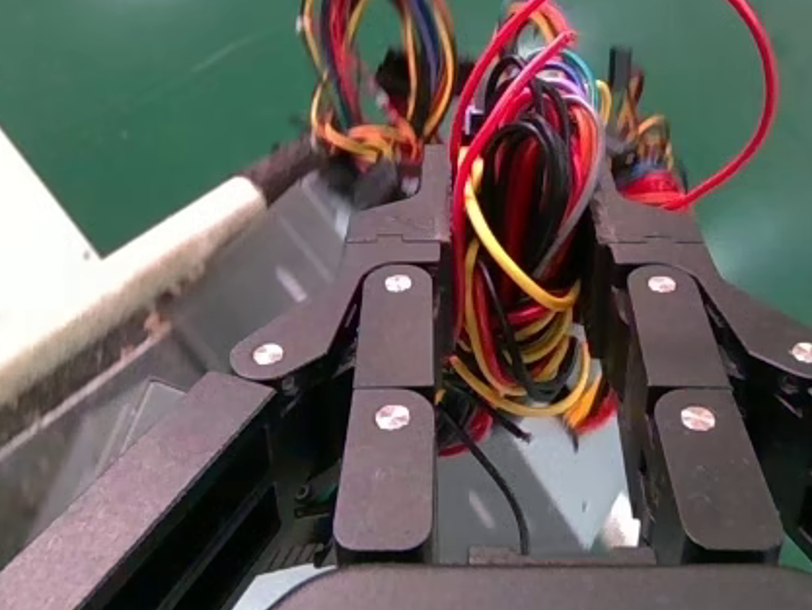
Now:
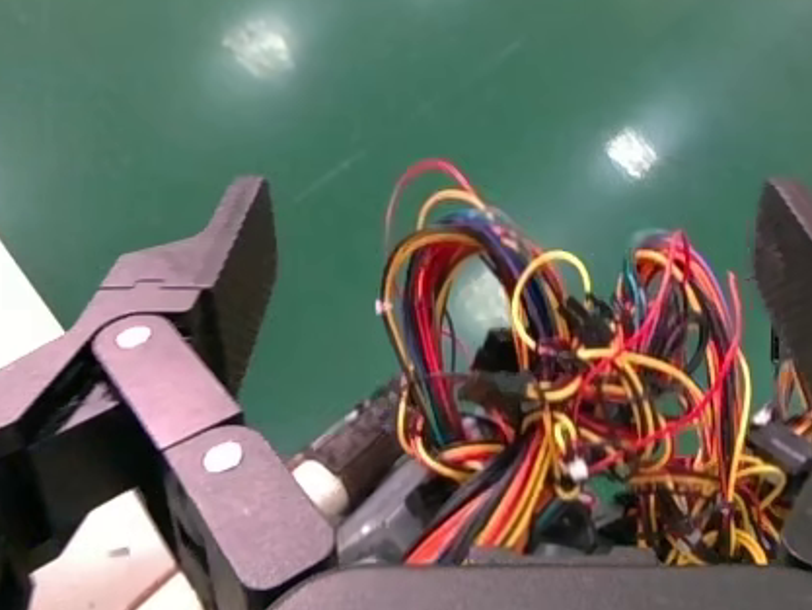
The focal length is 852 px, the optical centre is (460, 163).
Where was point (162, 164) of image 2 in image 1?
[64, 29]
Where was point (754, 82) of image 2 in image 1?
out of view
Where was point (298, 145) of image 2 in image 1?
[202, 20]
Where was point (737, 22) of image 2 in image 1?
out of view
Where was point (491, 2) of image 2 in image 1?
out of view
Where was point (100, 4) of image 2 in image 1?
out of view
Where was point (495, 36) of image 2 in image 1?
out of view
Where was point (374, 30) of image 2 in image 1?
out of view
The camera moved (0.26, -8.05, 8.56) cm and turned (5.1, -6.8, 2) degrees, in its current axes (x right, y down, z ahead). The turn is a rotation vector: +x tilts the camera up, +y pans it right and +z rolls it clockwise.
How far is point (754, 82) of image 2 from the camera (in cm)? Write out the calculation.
In image 1: out of view, so can't triangulate
Estimated depth: about 291.7 cm
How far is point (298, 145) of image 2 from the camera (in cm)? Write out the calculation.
In image 1: (202, 20)
Lens distortion: small
With the camera's turn undone = (202, 20) rotated by (-5.1, 6.8, -2) degrees = (308, 107)
Shift in y = 107 - 145 = -38 px
Pixels from centre = 107 - 163 = -56 px
Depth = (focal length * move down - pixels from centre * move ahead) / shift = (852 * (-8.05) - (-56) * 8.56) / (-38) = (-6858.6 - (-479.36)) / (-38) = -6379.24 / (-38) = 167.9 cm
